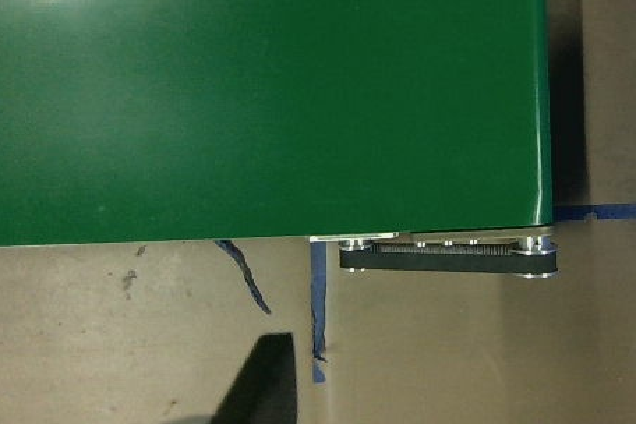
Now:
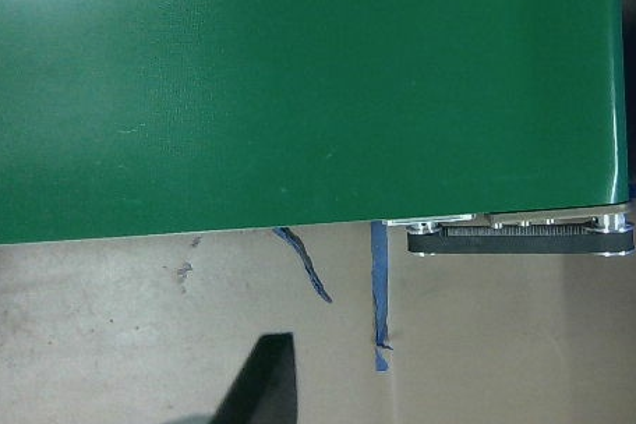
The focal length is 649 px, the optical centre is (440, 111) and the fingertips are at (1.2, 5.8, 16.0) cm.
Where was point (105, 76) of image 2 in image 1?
[70, 92]
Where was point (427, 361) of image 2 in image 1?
[364, 374]
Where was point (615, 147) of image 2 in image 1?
[539, 170]
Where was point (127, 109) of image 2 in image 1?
[90, 124]
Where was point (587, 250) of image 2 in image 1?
[513, 271]
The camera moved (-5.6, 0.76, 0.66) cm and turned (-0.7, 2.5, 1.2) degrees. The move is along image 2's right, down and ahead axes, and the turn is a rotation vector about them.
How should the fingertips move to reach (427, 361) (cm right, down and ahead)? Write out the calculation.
In image 1: (364, 374)
Lens distortion: small
With the camera's turn undone = (364, 374) rotated by (0.7, -2.5, -1.2) degrees = (341, 368)
Disparity in x = 341 - 427 = -86 px
Pixels from centre = 341 - 440 = -99 px
Depth = (focal length · move right - pixels from centre · move ahead) / disparity = (649 · (-5.6) - (-99) · 0.66) / (-86) = (-3634.4 - (-65.34)) / (-86) = -3569.06 / (-86) = 41.5 cm
Right of the camera = (x - centre x) · depth / focal length = (427 - 440) · 41.5 / 649 = -0.8 cm
Down from the camera = (y - centre y) · depth / focal length = (361 - 111) · 41.5 / 649 = 16.0 cm
Offset = (right, down, depth) - fingertips = (-0.8, 16.0, 41.5) - (1.2, 5.8, 16.0) = (-2.0, 10.2, 25.5) cm
Between the fingers? no
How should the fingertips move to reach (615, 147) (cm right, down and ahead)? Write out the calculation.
In image 1: (539, 170)
Lens distortion: small
With the camera's turn undone = (539, 170) rotated by (0.7, -2.5, -1.2) degrees = (511, 160)
Disparity in x = 511 - 615 = -104 px
Pixels from centre = 511 - 440 = 71 px
Depth = (focal length · move right - pixels from centre · move ahead) / disparity = (649 · (-5.6) - 71 · 0.66) / (-104) = (-3634.4 - 46.86) / (-104) = -3681.26 / (-104) = 35.4 cm
Right of the camera = (x - centre x) · depth / focal length = (615 - 440) · 35.4 / 649 = 9.5 cm
Down from the camera = (y - centre y) · depth / focal length = (147 - 111) · 35.4 / 649 = 2.0 cm
Offset = (right, down, depth) - fingertips = (9.5, 2.0, 35.4) - (1.2, 5.8, 16.0) = (8.3, -3.8, 19.4) cm
Between the fingers? no
